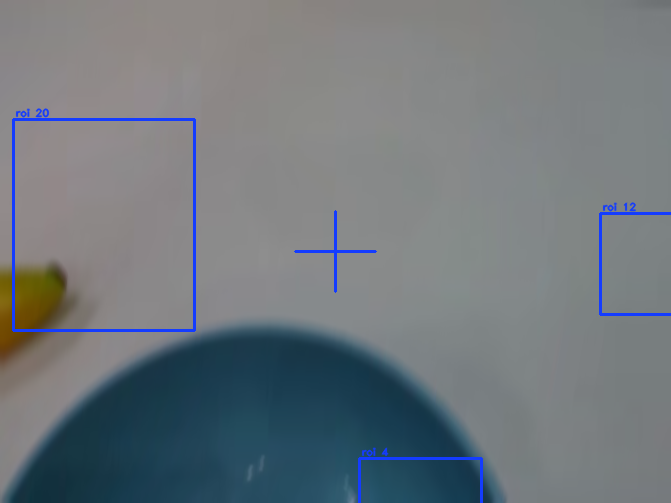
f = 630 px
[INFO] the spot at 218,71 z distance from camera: 431 mm
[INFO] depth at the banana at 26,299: 307 mm
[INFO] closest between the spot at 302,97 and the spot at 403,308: the spot at 403,308
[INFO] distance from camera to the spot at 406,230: 336 mm
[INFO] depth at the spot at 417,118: 383 mm
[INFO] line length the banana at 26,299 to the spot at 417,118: 234 mm
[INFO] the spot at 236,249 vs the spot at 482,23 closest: the spot at 236,249
